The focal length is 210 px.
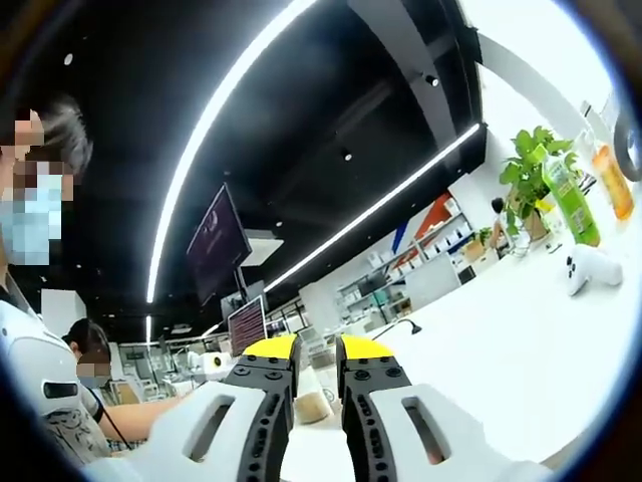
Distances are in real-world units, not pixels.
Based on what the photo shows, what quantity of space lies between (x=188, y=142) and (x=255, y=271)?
3.553 meters

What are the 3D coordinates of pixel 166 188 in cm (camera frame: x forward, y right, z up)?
(204.0, -187.4, 63.1)

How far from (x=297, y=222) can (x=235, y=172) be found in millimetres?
1639

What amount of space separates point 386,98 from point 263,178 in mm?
1953

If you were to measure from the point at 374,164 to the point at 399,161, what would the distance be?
0.530m

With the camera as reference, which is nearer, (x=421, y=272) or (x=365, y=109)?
(x=421, y=272)

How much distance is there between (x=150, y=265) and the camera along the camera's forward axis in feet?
8.292

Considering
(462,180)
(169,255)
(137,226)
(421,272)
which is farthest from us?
(462,180)

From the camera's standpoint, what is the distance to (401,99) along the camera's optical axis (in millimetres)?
2219

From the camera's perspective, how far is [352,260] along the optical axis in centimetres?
537.9

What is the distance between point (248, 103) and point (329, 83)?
883 mm

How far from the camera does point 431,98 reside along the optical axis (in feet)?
7.144

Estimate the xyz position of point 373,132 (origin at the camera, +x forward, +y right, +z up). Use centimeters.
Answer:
(262.0, 76.5, 150.8)

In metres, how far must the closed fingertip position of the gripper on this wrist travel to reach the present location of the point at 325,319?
5.179

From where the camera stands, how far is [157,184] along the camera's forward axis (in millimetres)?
1924

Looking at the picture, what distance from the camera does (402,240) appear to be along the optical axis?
5.195 m

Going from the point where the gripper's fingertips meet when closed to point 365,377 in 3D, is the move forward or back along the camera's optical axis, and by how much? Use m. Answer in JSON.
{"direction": "back", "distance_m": 0.060}

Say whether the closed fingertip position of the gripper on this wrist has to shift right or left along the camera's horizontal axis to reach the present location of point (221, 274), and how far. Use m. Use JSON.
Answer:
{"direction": "left", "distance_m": 0.450}

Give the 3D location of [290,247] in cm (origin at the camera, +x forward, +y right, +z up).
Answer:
(446.8, -60.8, -16.4)

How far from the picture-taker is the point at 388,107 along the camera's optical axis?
2.307 metres

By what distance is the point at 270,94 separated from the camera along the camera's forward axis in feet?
5.668

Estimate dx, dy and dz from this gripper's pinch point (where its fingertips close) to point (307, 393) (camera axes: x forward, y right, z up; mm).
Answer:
(130, -29, -176)

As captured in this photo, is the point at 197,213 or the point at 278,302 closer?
the point at 197,213

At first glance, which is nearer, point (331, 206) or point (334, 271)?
point (331, 206)

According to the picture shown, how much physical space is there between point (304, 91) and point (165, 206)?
6.287 feet

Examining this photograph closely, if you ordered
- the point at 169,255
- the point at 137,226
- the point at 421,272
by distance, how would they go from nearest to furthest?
1. the point at 421,272
2. the point at 137,226
3. the point at 169,255

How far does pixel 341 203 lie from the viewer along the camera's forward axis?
12.482 ft
